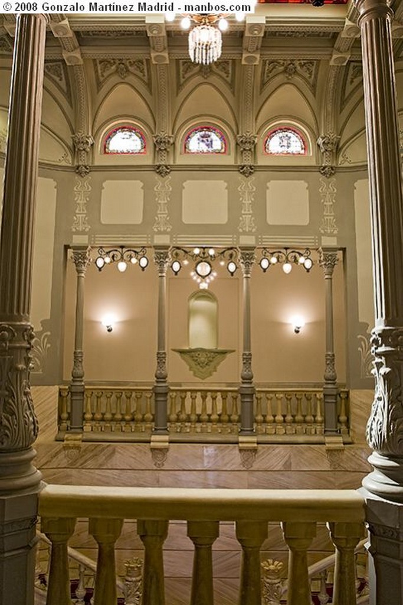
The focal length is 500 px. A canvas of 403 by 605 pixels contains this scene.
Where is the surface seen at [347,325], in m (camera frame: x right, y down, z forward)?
(2.96, 0.47, 10.13)

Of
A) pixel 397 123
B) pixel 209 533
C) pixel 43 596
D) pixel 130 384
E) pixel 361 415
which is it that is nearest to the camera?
pixel 209 533

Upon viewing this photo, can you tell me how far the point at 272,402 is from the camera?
1215 centimetres

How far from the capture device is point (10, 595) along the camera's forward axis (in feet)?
8.61

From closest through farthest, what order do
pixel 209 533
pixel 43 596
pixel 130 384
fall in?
pixel 209 533 < pixel 43 596 < pixel 130 384

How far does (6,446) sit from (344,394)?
325 inches

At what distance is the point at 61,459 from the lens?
936 cm

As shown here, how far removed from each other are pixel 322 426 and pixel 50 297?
6.02 metres

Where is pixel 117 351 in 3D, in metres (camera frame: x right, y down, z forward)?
(-2.33, 1.35, 13.92)

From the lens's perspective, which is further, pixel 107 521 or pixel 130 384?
pixel 130 384

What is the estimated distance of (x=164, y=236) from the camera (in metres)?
10.3

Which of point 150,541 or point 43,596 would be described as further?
point 43,596

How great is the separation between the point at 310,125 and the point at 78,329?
21.3 feet

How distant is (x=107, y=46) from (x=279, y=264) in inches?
279

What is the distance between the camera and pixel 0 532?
2.61 meters

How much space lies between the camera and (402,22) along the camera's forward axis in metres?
8.03

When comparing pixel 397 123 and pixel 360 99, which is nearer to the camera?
pixel 397 123

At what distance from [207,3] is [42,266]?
7726 millimetres

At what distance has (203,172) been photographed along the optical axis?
415 inches

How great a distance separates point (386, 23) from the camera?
3158 millimetres

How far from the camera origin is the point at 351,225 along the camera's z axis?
10328 millimetres

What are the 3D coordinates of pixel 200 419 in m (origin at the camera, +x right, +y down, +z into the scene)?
(-0.02, 2.31, 9.92)

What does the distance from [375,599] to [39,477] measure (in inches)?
75.9
